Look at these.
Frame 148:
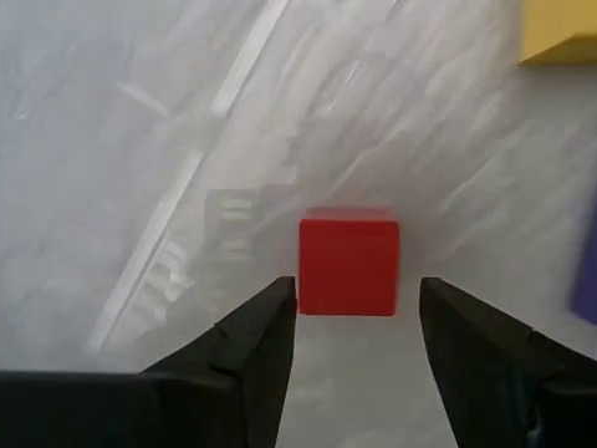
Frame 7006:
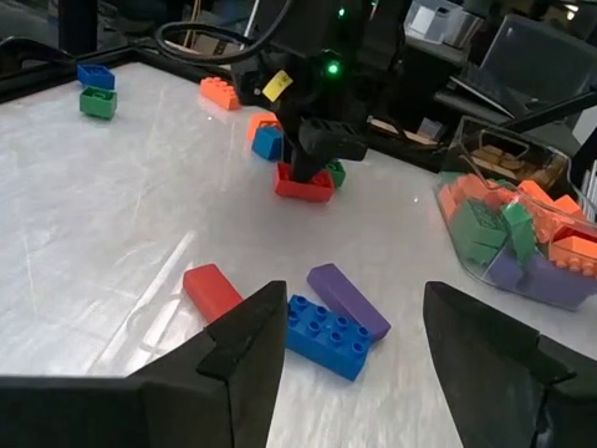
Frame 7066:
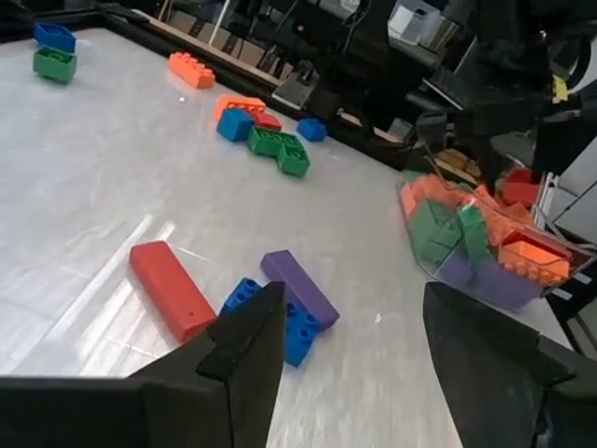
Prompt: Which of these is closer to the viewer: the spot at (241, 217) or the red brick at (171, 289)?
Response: the red brick at (171, 289)

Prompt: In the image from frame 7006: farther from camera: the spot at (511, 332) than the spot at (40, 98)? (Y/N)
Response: N

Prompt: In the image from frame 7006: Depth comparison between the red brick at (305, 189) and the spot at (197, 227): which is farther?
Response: the red brick at (305, 189)

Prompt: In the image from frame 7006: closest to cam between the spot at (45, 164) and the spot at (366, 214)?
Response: the spot at (45, 164)

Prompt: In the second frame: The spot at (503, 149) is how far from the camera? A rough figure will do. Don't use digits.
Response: five hundred ninety-nine millimetres

